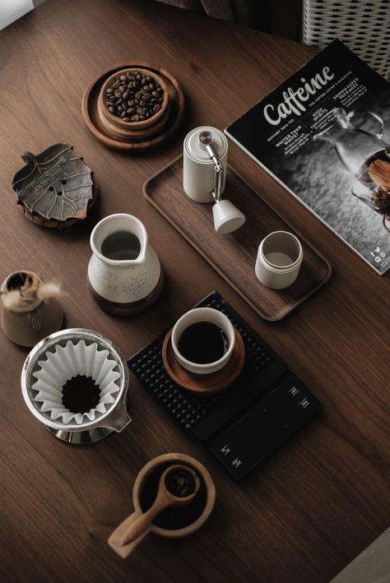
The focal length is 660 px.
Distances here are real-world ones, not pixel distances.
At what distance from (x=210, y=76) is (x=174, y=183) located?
8.0 inches

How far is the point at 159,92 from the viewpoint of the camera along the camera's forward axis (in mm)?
1029

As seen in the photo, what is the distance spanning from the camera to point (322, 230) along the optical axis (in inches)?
39.4

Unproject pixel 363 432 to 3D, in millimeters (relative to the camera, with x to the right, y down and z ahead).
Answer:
(231, 193, 901)

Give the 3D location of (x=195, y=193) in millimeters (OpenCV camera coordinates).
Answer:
(1, -148, 992)

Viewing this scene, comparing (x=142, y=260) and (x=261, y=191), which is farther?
(x=261, y=191)

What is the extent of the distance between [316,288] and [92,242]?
335 millimetres

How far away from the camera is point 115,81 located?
1.04 meters

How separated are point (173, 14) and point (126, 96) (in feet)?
0.64

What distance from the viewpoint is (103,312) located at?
3.13ft

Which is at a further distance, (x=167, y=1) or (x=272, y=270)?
(x=167, y=1)

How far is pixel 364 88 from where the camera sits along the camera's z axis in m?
1.05

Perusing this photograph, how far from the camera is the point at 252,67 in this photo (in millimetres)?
1087

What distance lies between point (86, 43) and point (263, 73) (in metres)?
0.30

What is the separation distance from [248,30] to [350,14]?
0.55ft

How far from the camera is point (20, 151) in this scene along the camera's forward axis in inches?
40.7

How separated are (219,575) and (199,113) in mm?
688

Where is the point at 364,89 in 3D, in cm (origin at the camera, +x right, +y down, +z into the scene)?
(27, -32, 105)

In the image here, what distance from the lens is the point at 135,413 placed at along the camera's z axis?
0.91 m

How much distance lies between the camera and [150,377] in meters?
0.90
